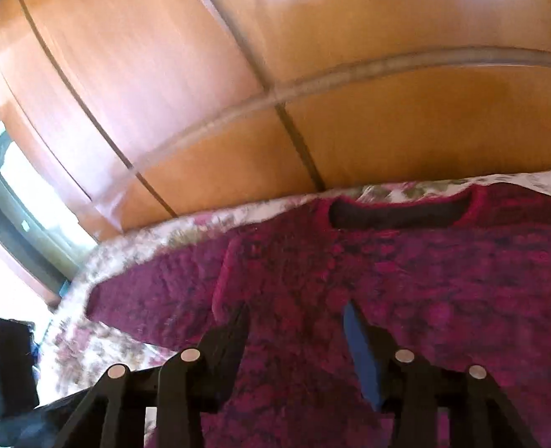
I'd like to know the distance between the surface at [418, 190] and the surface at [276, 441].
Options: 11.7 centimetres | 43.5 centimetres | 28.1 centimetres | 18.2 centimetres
28.1 centimetres
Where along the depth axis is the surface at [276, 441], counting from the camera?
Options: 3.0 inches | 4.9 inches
4.9 inches
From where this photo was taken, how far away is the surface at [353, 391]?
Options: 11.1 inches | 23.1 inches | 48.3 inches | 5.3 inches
5.3 inches
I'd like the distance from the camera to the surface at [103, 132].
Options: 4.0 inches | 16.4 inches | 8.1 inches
16.4 inches
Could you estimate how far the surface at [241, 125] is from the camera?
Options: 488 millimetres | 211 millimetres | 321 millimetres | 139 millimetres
321 millimetres
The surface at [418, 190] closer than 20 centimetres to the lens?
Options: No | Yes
No
